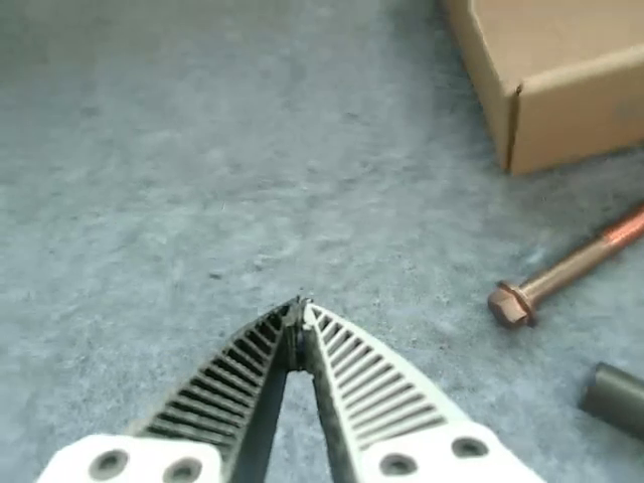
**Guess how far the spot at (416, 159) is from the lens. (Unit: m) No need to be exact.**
approximately 0.22m

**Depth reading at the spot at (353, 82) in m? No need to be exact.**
approximately 0.25m

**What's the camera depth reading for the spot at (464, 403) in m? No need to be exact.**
approximately 0.17m

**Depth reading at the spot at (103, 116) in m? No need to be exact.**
approximately 0.32m

